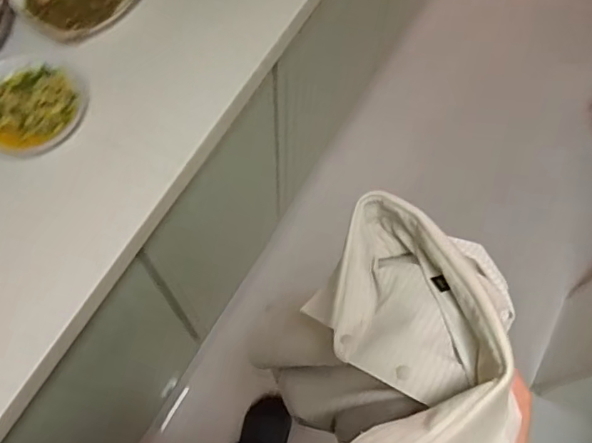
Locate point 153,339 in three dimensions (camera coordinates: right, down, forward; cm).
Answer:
(-32.3, 26.7, 116.6)

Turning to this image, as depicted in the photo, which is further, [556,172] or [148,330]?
[556,172]

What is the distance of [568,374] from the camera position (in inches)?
50.01

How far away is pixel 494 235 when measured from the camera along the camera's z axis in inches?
65.48

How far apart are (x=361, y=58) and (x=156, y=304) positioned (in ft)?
2.93

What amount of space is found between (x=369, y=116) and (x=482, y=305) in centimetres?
133.2

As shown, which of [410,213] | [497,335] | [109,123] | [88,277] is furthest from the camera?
[109,123]

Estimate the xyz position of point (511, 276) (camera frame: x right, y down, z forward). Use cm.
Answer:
(61.0, 16.0, 156.9)

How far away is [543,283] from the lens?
4.997 feet

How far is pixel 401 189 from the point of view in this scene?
1.66 m

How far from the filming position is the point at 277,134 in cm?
113.8

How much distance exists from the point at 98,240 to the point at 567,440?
1204 millimetres

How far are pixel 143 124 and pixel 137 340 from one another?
1.859 feet

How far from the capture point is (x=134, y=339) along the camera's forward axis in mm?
1115

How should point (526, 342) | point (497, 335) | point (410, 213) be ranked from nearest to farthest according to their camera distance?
1. point (497, 335)
2. point (410, 213)
3. point (526, 342)

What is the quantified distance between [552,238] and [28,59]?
142.9 centimetres

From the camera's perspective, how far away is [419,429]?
1.001 ft

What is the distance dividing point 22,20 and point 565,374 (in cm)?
133.5

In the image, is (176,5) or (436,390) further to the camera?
(176,5)

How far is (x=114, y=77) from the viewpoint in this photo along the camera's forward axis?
2.515 ft

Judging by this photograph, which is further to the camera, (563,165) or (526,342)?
(563,165)

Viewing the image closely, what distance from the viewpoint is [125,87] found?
29.94 inches

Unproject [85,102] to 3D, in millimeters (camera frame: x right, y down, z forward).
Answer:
(-306, -173, 749)
